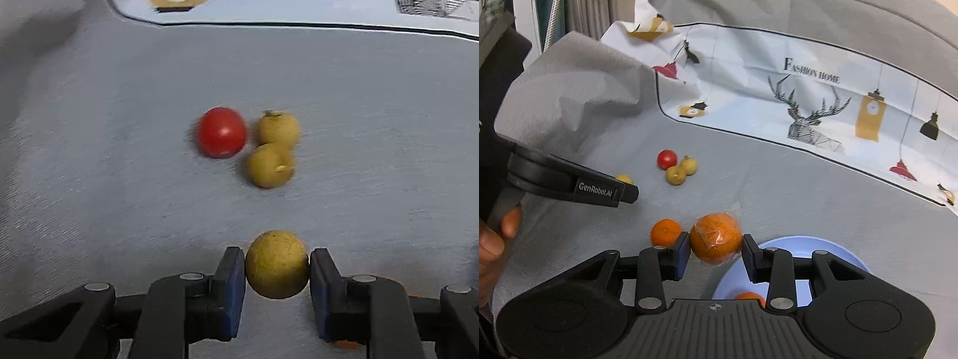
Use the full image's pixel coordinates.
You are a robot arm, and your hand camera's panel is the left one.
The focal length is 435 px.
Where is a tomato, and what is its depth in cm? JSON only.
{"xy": [219, 133], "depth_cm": 26.3}
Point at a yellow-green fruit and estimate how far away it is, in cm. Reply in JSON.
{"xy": [276, 264], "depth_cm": 14.2}
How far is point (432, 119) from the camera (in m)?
0.319
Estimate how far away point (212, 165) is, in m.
0.272
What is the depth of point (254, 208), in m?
0.258
